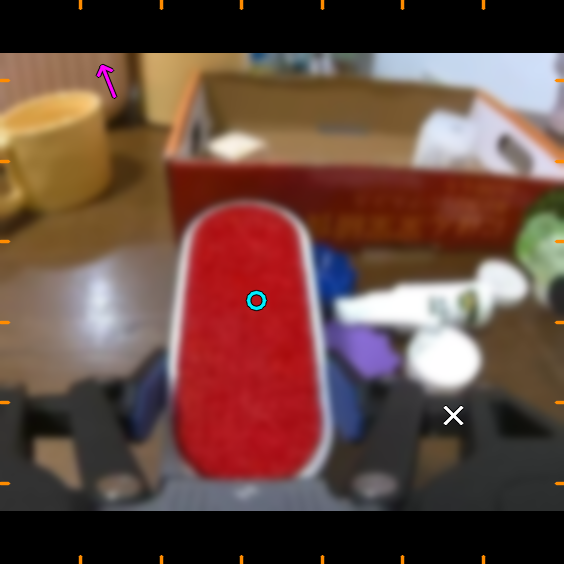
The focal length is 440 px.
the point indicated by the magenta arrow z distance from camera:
15.8 inches
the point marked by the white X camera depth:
3.8 inches
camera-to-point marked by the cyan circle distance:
6.0 inches
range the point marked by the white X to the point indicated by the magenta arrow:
18.4 inches
